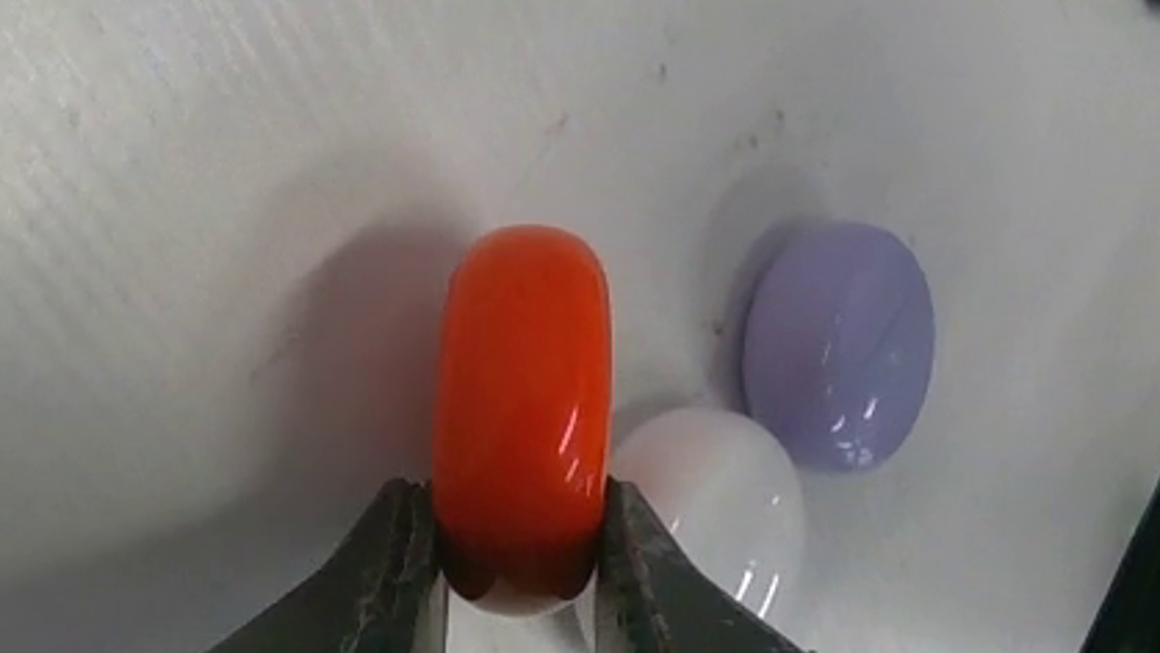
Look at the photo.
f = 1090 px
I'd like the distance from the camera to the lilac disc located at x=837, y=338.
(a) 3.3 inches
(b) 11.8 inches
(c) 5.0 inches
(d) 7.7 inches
(d)
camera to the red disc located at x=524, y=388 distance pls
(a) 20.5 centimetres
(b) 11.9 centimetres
(b)
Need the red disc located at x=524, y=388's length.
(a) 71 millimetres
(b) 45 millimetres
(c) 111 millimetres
(b)
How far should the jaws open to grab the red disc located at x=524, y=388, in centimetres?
1.9 centimetres.
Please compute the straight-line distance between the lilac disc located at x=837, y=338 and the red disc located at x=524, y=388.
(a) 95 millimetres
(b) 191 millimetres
(a)
